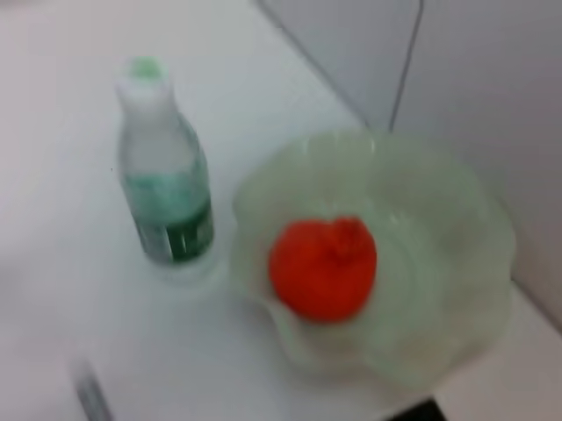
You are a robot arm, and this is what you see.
Tell me the distance between the camera and the bottle located at column 168, row 197.
a) 14.2in b) 31.0in

a)

Depth estimate for the pale green fruit plate located at column 457, row 220, please.
a) 9.6in b) 17.4in c) 31.5in d) 5.3in

b)

Would you say the orange located at column 324, row 267 or the point at column 380, row 244 is farther from the camera?
a) the point at column 380, row 244 b) the orange located at column 324, row 267

a)

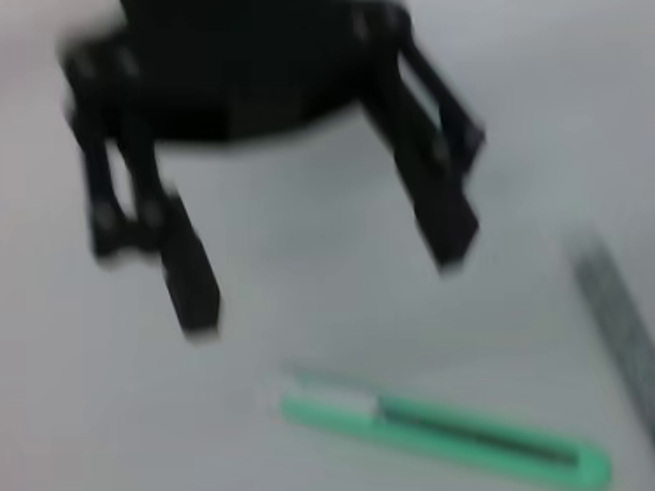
Tell me the distance between the camera and the art knife located at column 448, row 434.
a) 30.3in b) 14.0in

b)

Depth estimate for the point at column 568, row 351, please.
a) 14.6in b) 8.5in

a)

